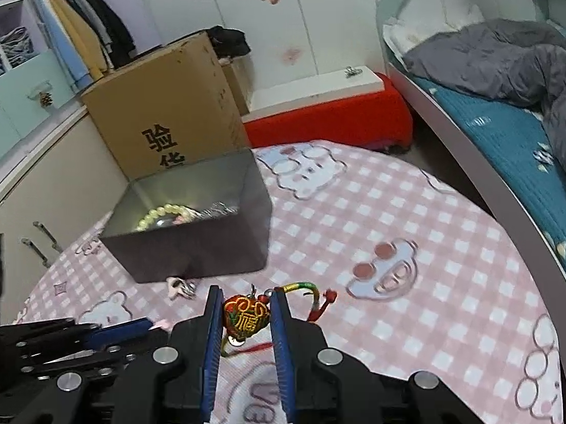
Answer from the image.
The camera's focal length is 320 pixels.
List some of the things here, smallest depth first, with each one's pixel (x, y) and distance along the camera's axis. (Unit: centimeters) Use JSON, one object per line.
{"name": "gray storage box", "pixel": [237, 242], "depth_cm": 24.9}
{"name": "cardboard box", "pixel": [175, 104], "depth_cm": 98.5}
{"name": "red storage bench", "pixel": [381, 119], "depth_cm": 130.6}
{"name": "cardboard box", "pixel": [238, 72], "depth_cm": 139.5}

